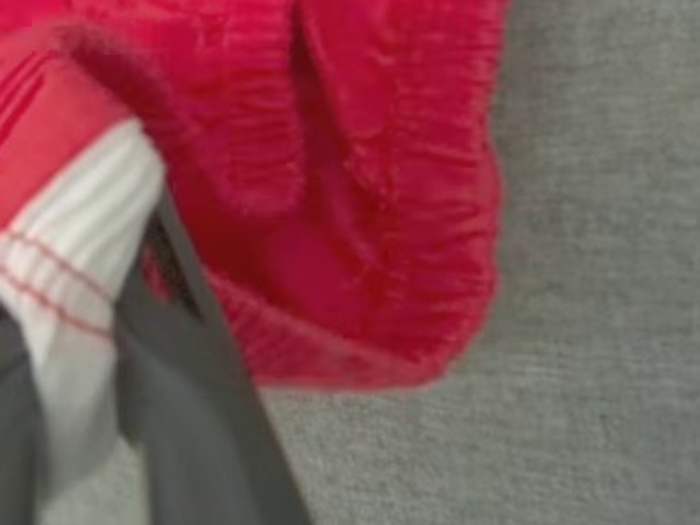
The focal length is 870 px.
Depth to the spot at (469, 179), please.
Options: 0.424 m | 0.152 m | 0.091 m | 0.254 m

0.152 m

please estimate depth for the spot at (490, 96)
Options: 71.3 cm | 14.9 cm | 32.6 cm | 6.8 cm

14.9 cm

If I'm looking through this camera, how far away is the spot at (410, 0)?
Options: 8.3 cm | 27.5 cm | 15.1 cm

15.1 cm

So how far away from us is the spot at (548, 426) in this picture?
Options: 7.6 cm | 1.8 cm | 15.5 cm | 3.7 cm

15.5 cm

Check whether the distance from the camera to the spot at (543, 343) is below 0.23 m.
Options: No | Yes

Yes

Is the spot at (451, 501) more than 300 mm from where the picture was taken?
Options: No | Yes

No

